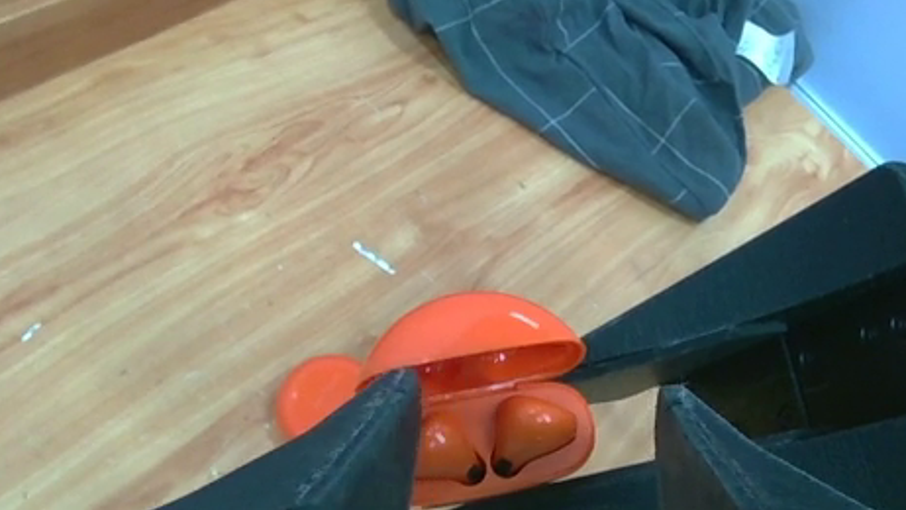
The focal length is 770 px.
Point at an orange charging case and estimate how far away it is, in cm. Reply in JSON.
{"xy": [487, 352], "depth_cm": 14.8}
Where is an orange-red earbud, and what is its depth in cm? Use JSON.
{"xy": [534, 426], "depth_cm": 15.5}
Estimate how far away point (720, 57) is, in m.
0.512
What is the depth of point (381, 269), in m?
0.400
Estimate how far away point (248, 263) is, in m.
0.374
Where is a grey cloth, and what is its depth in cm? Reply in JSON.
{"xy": [587, 0], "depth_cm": 49.2}
